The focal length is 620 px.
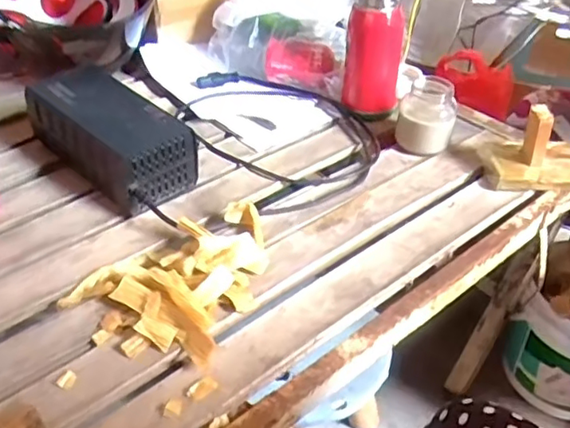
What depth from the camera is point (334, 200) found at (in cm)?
76.9

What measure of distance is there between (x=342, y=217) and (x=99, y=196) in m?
0.30

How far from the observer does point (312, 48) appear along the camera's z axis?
90.0cm

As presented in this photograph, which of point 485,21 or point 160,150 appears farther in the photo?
point 485,21

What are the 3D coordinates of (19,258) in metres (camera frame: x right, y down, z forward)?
(-0.288, 0.048, 0.678)

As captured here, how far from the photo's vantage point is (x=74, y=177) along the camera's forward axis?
2.559ft

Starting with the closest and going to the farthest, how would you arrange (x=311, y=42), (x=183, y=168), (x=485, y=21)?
(x=183, y=168) < (x=311, y=42) < (x=485, y=21)

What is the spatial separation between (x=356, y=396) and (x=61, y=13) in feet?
2.52

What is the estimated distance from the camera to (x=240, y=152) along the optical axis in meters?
0.84

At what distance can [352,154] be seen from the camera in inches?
33.61

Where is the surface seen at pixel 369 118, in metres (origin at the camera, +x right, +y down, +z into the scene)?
(0.122, -0.138, 0.887)

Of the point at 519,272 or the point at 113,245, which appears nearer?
the point at 113,245

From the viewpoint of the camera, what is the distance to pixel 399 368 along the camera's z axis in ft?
3.27

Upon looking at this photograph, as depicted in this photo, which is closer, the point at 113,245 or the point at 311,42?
the point at 113,245

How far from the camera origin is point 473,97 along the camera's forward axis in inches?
47.38

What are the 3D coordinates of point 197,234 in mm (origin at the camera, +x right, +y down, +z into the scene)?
(-94, 22, 665)

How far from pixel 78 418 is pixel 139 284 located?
0.14 meters

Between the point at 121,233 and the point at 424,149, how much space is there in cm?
41.2

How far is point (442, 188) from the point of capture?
30.75 inches

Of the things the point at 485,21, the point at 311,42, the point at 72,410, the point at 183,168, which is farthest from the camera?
the point at 485,21

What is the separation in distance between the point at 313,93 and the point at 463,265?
375mm

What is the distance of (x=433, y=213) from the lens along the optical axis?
742mm

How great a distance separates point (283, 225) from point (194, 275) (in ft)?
0.45
